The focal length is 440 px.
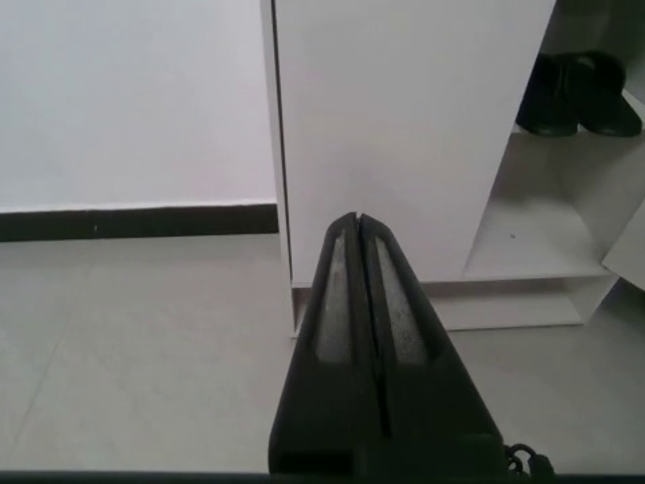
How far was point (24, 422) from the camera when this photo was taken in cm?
52.3

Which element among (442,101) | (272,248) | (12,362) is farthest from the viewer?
(272,248)

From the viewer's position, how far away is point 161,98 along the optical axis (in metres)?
0.59

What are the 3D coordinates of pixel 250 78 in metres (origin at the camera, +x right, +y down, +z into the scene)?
(-0.098, -0.218, 0.582)

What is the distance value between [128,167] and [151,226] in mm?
108

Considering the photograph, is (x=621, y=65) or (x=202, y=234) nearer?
(x=621, y=65)

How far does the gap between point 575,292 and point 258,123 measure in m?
0.52

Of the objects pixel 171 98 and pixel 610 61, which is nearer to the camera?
pixel 610 61

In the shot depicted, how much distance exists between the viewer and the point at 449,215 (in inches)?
18.43

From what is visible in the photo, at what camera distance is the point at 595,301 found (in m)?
0.59

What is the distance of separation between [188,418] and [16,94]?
48.3 centimetres

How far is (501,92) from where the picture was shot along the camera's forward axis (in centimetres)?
37.5

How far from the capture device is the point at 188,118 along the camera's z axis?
613 millimetres

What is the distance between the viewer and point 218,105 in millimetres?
603

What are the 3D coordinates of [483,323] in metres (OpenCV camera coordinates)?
(0.234, 0.120, 0.637)

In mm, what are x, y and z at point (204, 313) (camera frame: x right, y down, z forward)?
(-175, 106, 638)

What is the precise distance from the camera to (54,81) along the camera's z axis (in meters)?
0.57

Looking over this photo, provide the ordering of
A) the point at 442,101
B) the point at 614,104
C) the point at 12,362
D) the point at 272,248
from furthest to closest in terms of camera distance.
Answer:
the point at 272,248 > the point at 12,362 > the point at 614,104 > the point at 442,101

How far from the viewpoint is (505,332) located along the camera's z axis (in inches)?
25.06

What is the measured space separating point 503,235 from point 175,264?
0.49 m

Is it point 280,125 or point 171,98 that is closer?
point 280,125

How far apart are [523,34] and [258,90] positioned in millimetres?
351

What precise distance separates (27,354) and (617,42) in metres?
0.86
